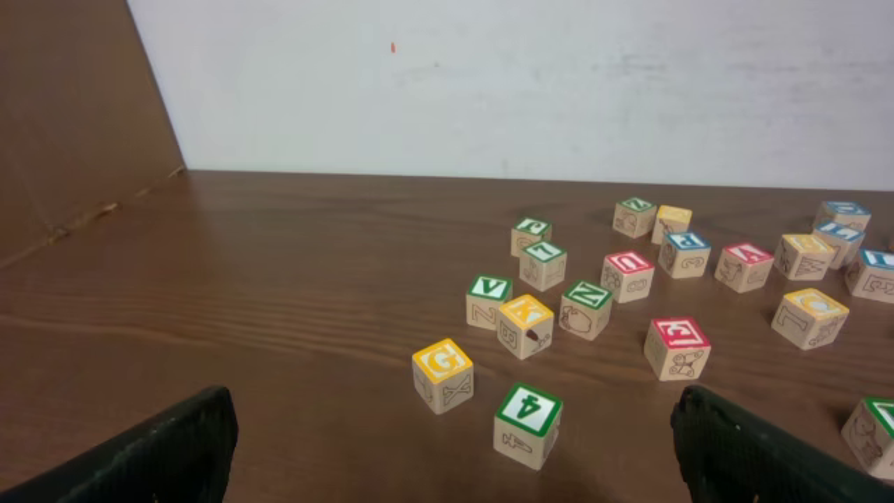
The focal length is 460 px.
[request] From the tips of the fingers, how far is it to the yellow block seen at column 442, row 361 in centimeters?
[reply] 19.8cm.
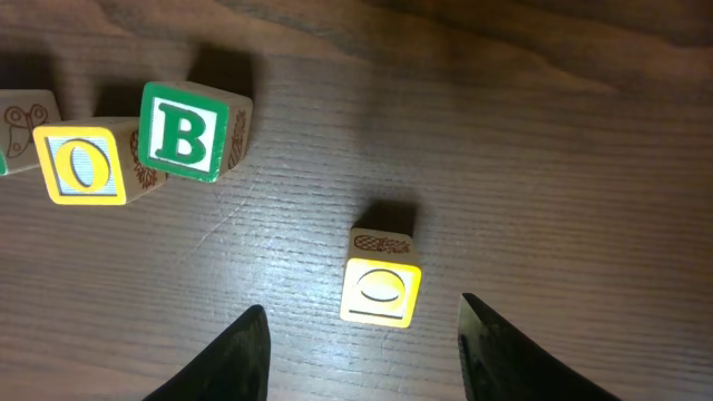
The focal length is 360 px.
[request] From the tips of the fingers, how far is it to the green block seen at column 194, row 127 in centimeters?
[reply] 8.7cm.
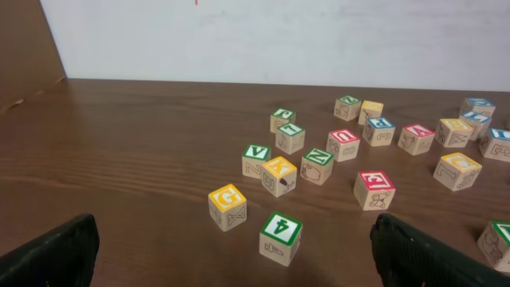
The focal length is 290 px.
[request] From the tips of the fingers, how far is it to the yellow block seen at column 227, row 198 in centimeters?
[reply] 19.8cm.
